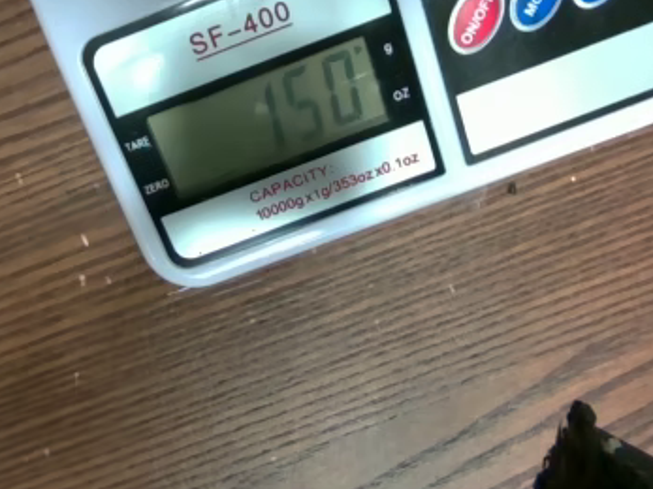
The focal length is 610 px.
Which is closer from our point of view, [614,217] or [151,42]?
[151,42]

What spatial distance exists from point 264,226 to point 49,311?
0.211 ft

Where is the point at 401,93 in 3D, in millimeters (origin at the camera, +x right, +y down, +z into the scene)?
(17, -34, 140)

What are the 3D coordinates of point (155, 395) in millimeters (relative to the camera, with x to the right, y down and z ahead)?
(-47, 42, 166)

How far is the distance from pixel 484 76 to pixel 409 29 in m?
0.021

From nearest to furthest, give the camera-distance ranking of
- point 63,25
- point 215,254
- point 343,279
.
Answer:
point 63,25 < point 215,254 < point 343,279

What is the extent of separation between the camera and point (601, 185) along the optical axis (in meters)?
0.169

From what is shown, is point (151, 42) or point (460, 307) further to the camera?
point (460, 307)

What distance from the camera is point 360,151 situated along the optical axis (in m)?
0.143

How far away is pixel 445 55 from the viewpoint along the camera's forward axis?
139mm

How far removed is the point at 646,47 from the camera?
146 millimetres

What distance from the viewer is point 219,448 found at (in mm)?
171

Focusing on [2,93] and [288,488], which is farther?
[288,488]

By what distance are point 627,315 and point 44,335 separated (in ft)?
0.526

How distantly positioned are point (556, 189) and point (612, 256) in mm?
25

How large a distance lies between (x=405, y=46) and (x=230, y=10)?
39mm

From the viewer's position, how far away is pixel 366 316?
16.8 centimetres

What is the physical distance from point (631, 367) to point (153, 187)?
0.463 feet

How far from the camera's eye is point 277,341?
0.547ft

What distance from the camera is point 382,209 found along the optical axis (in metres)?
0.148

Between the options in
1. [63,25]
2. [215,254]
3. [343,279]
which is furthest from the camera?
[343,279]

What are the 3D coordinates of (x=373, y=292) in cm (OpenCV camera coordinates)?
(1.2, 1.3, 16.7)

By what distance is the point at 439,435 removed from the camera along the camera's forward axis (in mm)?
178
